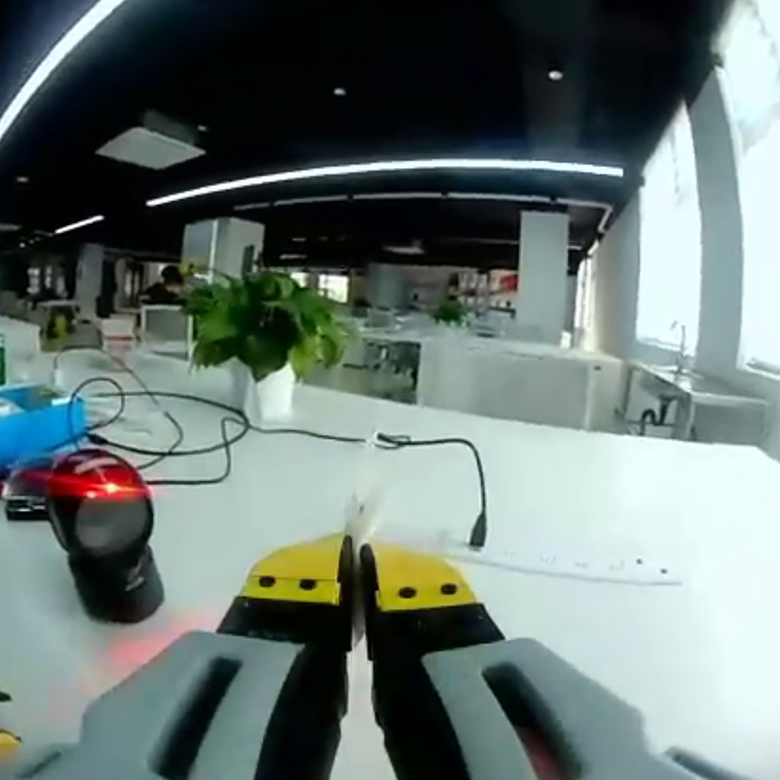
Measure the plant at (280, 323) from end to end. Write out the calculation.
True size ≈ 29.2 cm
Opposite edges: (196, 328), (342, 321)
Apparent size = sqrt((342 - 196)^2 + (328 - 321)^2) = 146 px
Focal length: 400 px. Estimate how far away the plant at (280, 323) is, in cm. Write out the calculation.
Depth = focal length * true size / apparent size = 400 * 29.2 / 146 = 80.0 cm
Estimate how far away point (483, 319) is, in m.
4.793
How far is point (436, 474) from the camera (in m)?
0.605
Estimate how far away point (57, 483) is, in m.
0.205
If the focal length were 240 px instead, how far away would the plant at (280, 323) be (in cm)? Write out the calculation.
Depth = focal length * true size / apparent size = 240 * 29.2 / 146 = 48.0 cm
